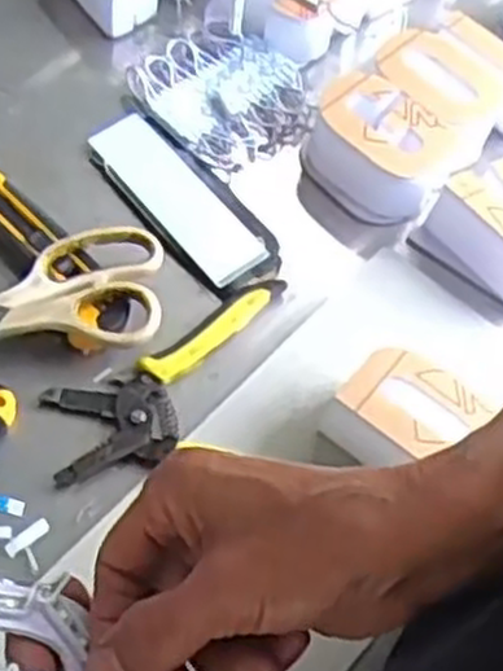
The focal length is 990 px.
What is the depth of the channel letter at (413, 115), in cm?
63.3
